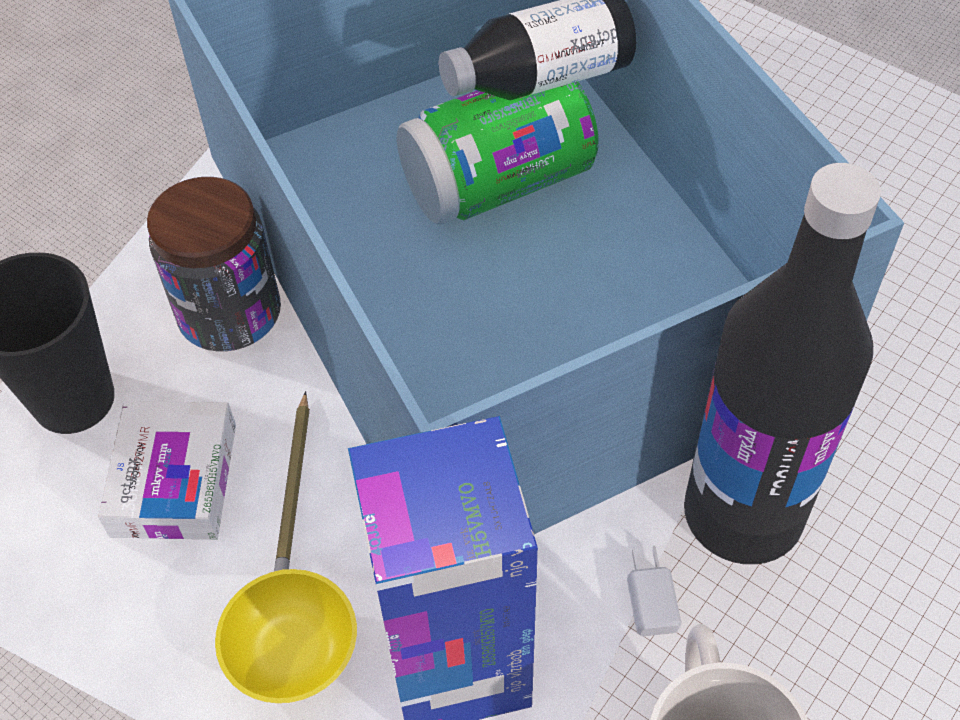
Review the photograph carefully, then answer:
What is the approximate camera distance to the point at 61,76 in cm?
201.3

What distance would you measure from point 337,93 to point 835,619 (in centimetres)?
53.6

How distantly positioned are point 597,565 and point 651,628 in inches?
2.23

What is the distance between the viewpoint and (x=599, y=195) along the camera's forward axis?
96.1cm

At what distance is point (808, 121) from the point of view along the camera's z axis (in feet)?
2.52

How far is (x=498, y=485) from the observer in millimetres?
591

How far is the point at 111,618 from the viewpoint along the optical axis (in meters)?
0.78

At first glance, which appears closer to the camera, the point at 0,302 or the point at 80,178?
the point at 0,302

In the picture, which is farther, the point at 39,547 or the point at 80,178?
the point at 80,178

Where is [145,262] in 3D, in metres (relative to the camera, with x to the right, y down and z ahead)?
(-0.243, -0.071, 0.938)

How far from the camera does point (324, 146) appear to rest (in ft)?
3.27

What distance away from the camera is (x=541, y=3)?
103.0 centimetres

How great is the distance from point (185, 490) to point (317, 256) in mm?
180

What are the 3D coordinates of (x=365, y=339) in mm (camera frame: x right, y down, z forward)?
(-62, -11, 693)

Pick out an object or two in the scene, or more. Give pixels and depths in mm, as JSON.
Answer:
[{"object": "jar", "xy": [214, 263], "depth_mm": 813}]

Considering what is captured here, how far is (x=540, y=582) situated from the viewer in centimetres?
78.9

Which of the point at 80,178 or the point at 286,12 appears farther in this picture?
the point at 80,178

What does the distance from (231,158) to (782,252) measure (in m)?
0.38
